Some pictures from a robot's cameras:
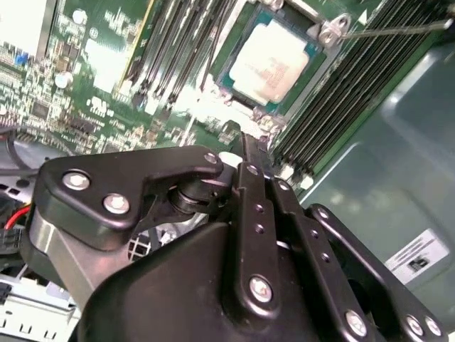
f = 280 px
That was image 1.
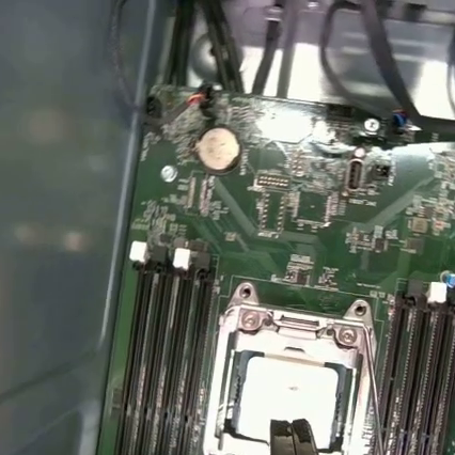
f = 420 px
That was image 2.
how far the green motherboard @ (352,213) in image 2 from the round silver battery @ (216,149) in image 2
approx 7.2 cm
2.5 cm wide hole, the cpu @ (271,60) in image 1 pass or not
No
